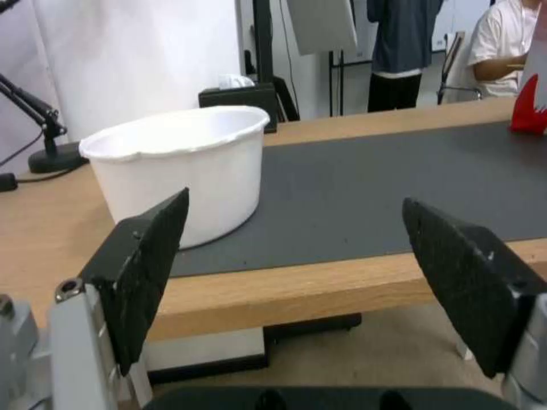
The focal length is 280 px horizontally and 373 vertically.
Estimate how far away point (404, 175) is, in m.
0.441
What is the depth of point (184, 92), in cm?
83.4
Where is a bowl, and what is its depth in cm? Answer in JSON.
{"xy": [188, 164], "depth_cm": 27.6}
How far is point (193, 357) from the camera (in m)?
1.116
